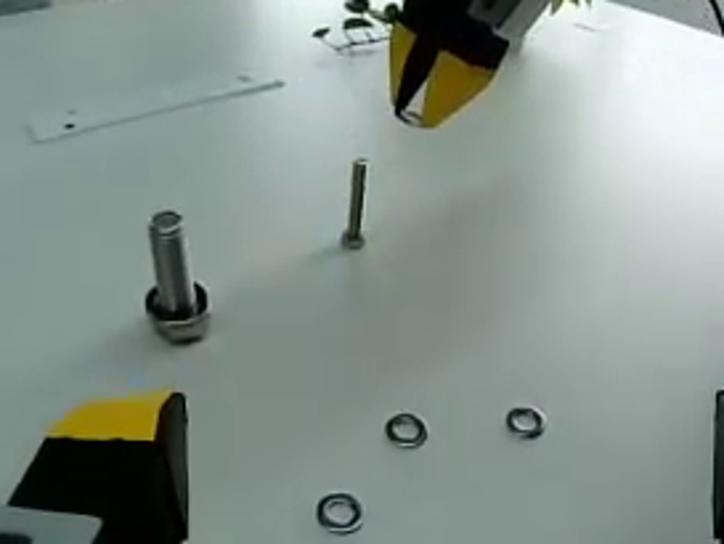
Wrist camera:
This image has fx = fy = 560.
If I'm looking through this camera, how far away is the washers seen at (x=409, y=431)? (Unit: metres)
0.253 metres

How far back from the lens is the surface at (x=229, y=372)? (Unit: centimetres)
27.1 centimetres

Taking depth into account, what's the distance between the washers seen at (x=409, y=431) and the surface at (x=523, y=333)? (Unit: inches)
3.9 inches

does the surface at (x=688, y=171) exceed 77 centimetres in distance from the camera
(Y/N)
N

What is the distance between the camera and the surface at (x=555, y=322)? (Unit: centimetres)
32.1 centimetres

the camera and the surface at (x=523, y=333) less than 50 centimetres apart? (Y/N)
Y

